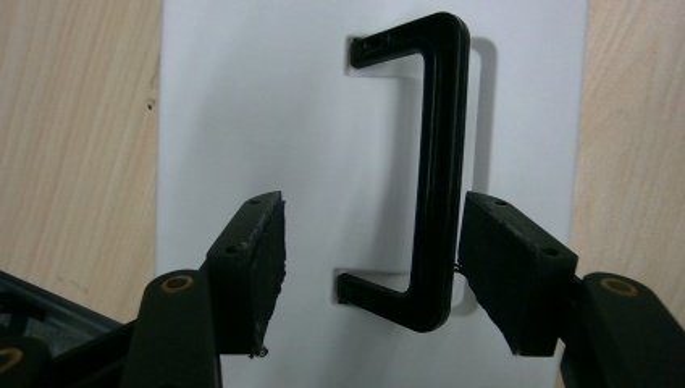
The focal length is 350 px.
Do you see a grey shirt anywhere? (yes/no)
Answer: no
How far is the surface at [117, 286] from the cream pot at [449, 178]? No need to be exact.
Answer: cream pot not visible
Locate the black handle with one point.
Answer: [440, 162]
